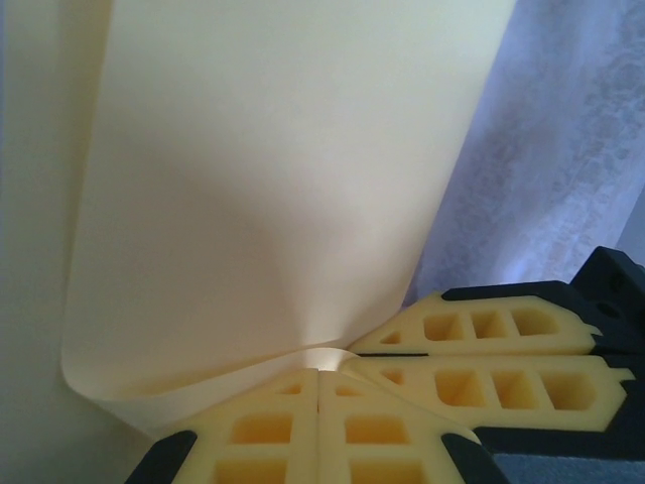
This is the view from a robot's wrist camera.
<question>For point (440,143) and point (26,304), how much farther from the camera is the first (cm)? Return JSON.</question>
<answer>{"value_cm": 5.5}</answer>
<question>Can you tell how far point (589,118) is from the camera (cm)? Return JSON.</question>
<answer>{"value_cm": 19.2}</answer>
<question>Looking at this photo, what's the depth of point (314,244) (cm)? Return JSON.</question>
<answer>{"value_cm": 8.7}</answer>
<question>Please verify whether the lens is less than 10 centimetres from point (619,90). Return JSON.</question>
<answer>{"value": false}</answer>
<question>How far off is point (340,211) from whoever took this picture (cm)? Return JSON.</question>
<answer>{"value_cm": 8.9}</answer>
